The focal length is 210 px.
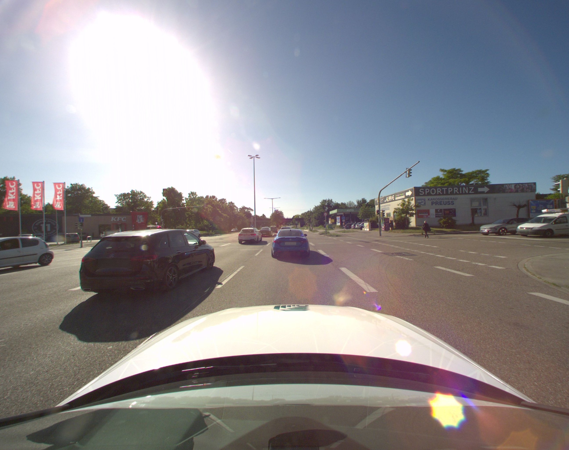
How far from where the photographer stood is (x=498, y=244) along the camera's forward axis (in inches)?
529

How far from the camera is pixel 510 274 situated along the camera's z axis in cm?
620

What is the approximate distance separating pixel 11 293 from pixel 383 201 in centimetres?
4646

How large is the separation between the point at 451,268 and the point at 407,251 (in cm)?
473

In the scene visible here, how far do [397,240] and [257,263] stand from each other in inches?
575

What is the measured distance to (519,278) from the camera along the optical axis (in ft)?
18.8

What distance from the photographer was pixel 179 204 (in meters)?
49.4

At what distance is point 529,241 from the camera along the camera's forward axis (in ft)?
46.1

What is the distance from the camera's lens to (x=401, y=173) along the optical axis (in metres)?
21.0

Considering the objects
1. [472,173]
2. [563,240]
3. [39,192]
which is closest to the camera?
[563,240]

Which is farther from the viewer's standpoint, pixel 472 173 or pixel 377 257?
pixel 472 173

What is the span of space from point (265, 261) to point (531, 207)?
144 ft

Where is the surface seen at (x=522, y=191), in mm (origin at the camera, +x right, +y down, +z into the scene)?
(35373, -4735, 32226)

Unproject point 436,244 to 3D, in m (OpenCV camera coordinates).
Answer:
(10.28, 1.40, 14.74)

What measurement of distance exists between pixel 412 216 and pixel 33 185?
55.3m

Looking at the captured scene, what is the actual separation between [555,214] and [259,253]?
74.2 ft

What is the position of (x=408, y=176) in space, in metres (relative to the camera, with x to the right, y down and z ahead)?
(11.40, -4.38, 20.22)

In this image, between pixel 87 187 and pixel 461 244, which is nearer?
pixel 461 244

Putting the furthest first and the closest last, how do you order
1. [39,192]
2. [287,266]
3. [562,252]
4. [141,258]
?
[39,192], [562,252], [287,266], [141,258]

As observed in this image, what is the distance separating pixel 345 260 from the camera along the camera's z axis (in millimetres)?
9122

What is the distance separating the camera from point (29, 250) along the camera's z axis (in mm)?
9789

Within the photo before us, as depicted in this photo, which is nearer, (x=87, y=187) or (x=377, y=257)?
(x=377, y=257)

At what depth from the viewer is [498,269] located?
6828 mm
